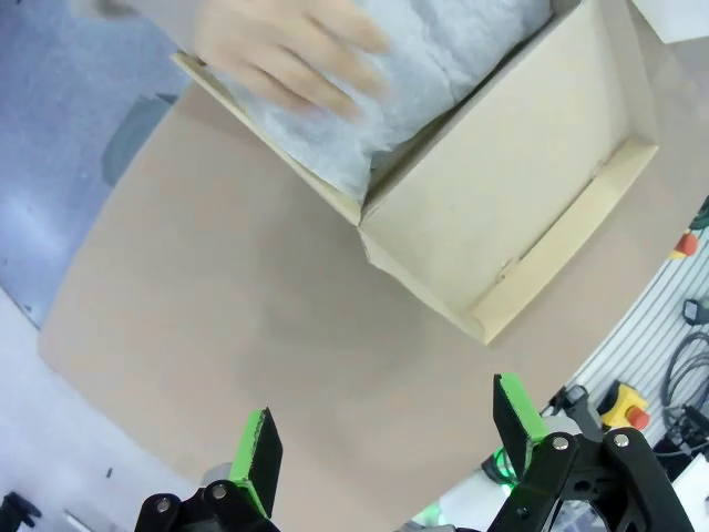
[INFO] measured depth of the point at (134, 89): 118.2 cm
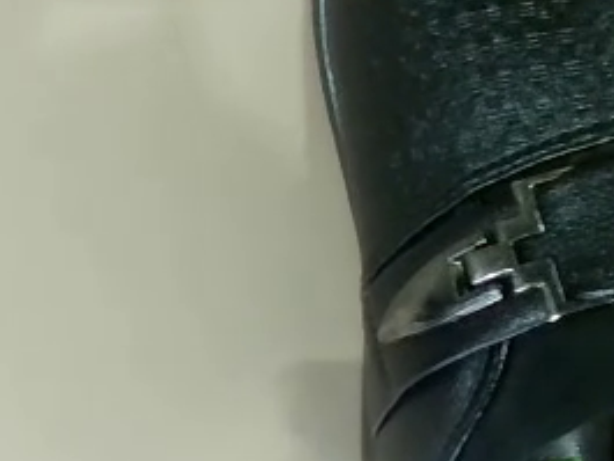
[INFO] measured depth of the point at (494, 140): 14.0 cm
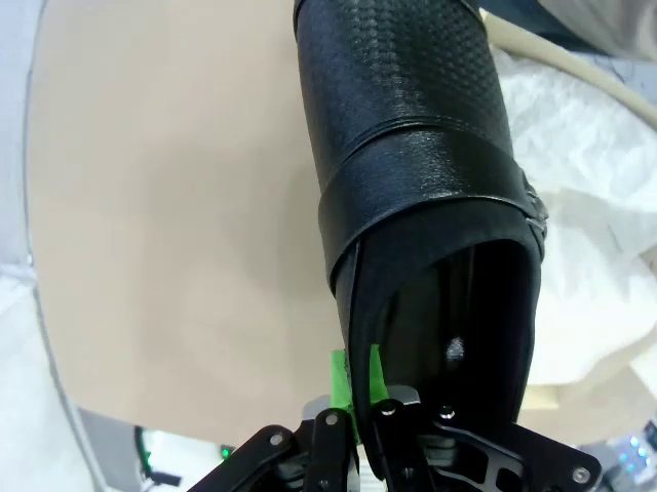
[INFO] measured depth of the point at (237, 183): 36.6 cm
